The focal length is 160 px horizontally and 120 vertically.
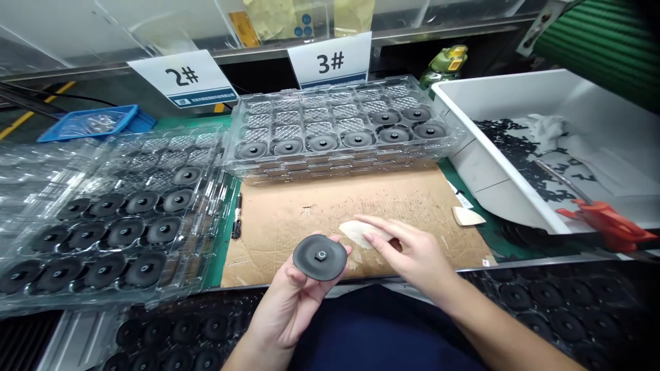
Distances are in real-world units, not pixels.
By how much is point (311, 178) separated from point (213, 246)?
277 mm

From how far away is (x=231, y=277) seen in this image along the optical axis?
301 mm

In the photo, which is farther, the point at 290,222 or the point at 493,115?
the point at 493,115

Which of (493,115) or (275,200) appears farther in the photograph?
(493,115)

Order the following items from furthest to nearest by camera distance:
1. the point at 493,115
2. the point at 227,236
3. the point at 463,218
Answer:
the point at 493,115, the point at 227,236, the point at 463,218

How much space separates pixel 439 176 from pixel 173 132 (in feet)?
2.34

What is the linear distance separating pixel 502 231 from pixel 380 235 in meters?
0.30

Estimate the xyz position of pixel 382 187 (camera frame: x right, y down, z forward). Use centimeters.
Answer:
(13.1, 0.7, 37.7)

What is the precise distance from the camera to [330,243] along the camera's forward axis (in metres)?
0.20

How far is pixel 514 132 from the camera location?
0.42m

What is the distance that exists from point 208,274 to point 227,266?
0.109ft

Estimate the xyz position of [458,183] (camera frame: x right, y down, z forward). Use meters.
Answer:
(0.307, -0.006, 0.373)

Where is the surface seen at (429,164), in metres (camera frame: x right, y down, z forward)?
(0.253, -0.067, 0.393)

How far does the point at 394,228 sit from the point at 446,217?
229 millimetres

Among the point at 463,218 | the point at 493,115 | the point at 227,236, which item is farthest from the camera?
the point at 493,115

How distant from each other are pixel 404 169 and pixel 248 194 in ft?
1.30

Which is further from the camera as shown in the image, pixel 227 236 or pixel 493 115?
pixel 493 115

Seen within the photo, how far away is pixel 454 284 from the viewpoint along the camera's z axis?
5.89 inches

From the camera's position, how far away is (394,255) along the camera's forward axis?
0.17 m

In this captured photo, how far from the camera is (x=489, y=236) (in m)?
0.31

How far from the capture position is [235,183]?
41.1 cm

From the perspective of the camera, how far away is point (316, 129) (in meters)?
0.39

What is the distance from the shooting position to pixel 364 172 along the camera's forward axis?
0.40m
